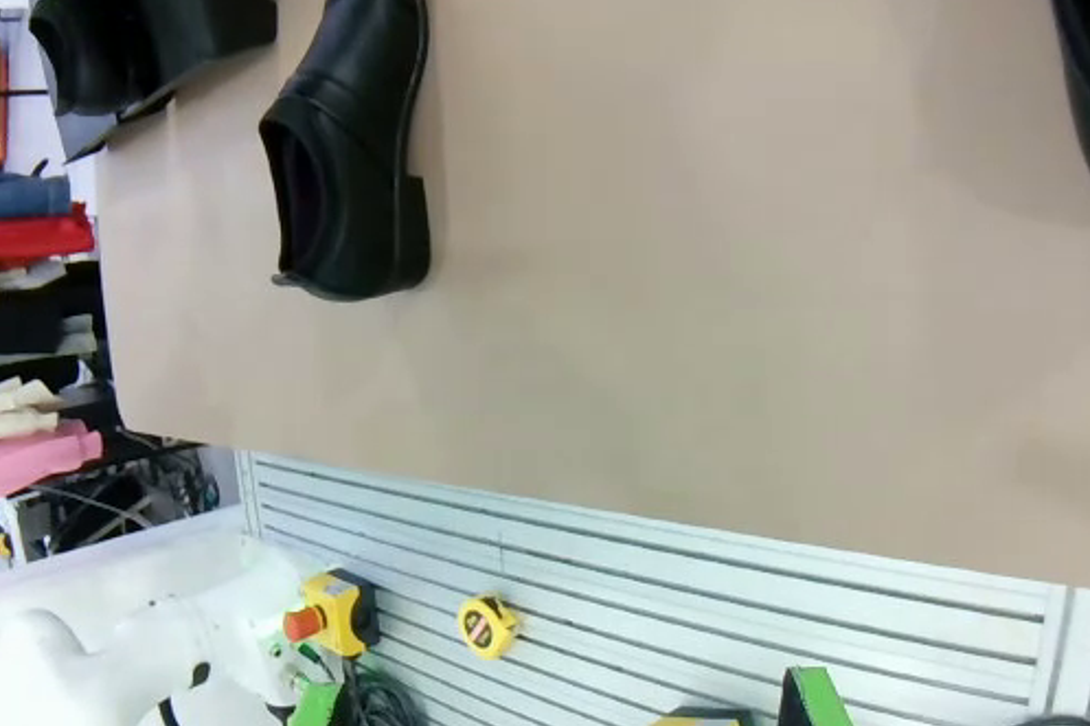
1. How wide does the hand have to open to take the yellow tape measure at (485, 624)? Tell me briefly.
Somewhere near 2.4 inches.
